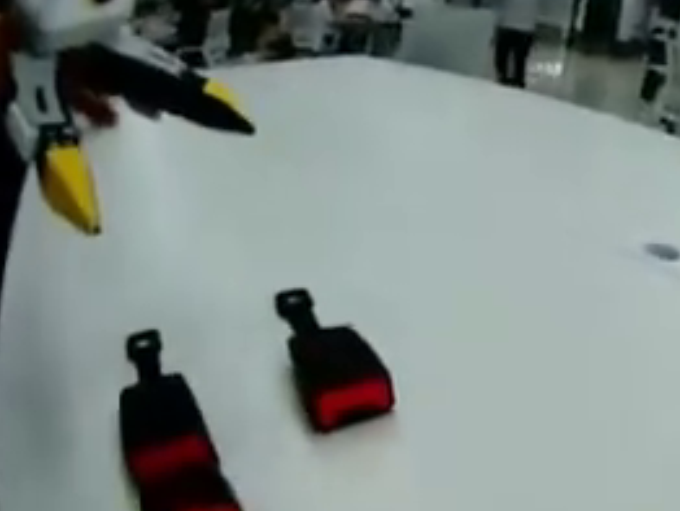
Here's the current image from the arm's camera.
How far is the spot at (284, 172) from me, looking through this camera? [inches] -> 28.1 inches
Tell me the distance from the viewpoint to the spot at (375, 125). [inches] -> 37.2 inches
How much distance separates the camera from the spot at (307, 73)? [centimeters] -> 155.7 centimeters
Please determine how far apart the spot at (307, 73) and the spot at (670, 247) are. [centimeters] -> 126.0 centimeters
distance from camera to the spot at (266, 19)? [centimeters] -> 514.3 centimeters
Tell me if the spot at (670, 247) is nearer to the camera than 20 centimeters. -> no
